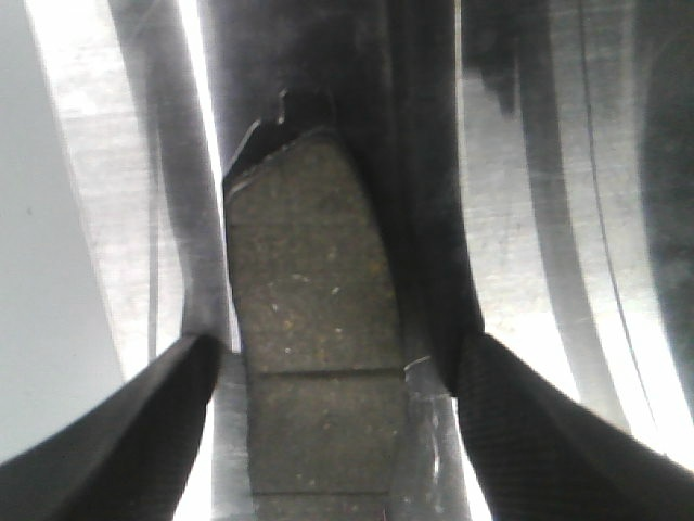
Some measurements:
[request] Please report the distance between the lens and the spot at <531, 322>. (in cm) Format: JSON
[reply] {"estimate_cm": 12.2}
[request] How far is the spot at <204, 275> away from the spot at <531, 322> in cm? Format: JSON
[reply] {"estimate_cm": 7.4}
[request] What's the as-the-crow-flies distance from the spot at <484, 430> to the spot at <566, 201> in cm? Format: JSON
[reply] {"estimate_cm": 5.0}
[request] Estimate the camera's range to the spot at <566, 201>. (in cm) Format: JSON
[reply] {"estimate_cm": 11.3}
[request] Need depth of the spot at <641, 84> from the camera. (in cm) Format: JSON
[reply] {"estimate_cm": 10.6}
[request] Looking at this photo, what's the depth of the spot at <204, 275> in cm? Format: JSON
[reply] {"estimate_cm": 11.6}
